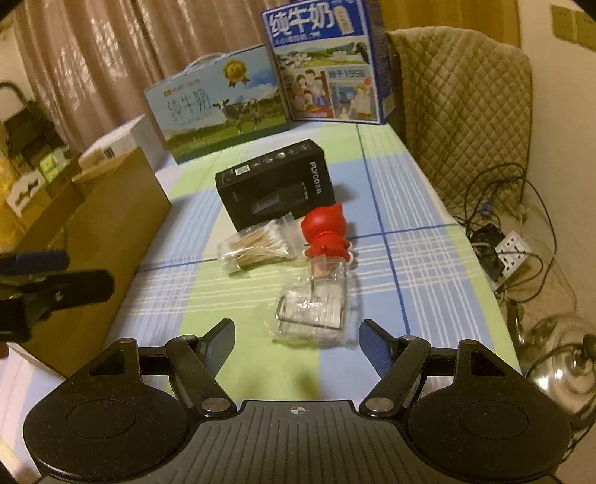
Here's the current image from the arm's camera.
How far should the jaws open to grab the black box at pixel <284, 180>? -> about 3.0 inches
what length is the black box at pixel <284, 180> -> about 4.9 inches
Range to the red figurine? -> about 10.8 inches
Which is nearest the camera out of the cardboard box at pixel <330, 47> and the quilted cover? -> the cardboard box
